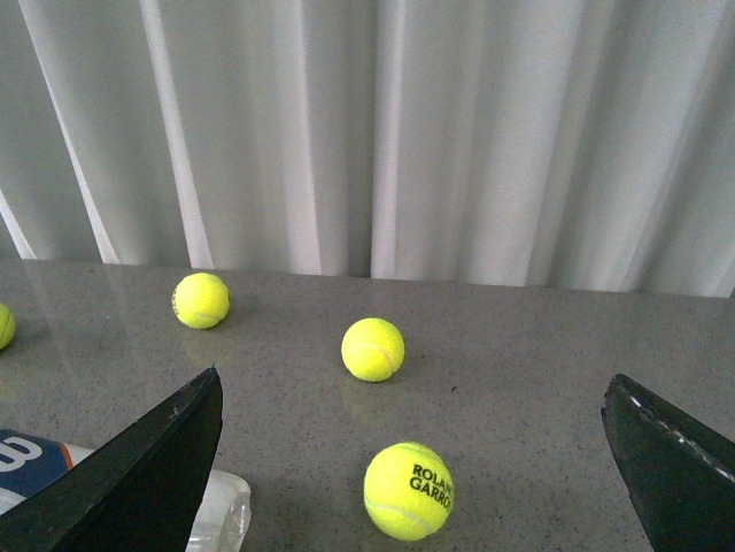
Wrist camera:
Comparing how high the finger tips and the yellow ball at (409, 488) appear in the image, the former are higher.
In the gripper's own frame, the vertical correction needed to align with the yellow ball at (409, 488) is 0.219 m down.
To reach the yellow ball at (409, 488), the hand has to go right.
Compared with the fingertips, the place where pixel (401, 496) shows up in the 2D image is lower.
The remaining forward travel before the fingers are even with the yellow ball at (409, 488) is 0.131 m.
